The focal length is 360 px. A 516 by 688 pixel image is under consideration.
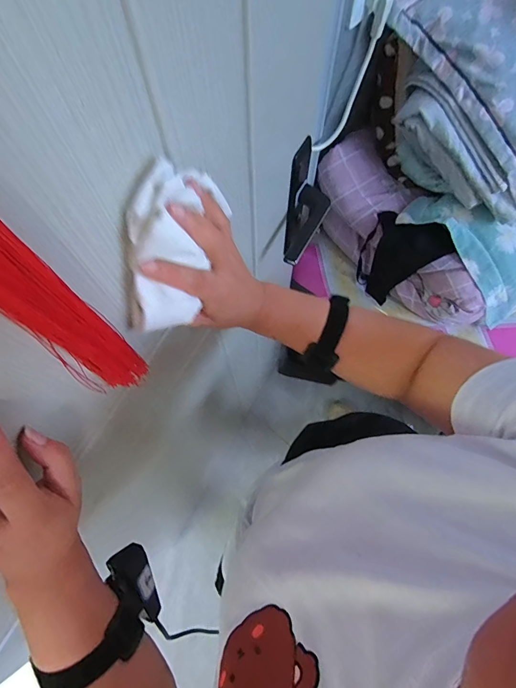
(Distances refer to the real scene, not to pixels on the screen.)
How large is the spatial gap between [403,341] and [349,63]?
52.9 centimetres

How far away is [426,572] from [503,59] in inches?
27.74

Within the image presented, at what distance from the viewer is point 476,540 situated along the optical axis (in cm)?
19.4

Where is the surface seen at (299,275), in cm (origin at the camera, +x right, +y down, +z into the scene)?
(10.5, -17.2, 92.3)

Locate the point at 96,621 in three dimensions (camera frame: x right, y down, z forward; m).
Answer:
(-0.129, 0.222, 0.292)

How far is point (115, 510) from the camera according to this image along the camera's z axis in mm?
1237

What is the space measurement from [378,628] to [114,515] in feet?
4.116

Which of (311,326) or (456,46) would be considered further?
(456,46)

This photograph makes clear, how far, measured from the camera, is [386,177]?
2.490ft

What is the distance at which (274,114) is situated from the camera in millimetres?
634

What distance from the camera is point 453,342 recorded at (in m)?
0.354

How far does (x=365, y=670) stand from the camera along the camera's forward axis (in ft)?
0.585

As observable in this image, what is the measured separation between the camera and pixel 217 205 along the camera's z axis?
29.1cm

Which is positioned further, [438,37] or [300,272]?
[300,272]

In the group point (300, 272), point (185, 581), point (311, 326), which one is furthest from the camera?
point (185, 581)

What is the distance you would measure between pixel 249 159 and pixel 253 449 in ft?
3.340

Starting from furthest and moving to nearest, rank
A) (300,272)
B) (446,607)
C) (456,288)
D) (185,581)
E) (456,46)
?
(185,581) > (300,272) > (456,288) > (456,46) > (446,607)

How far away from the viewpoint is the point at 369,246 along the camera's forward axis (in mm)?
795

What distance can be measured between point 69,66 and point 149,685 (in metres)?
0.661

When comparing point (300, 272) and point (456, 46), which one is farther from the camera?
point (300, 272)

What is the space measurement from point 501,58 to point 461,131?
99 mm

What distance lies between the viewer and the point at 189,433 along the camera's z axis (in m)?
1.376

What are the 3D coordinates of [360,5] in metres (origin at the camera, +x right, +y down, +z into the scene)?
(0.146, -0.486, 0.523)
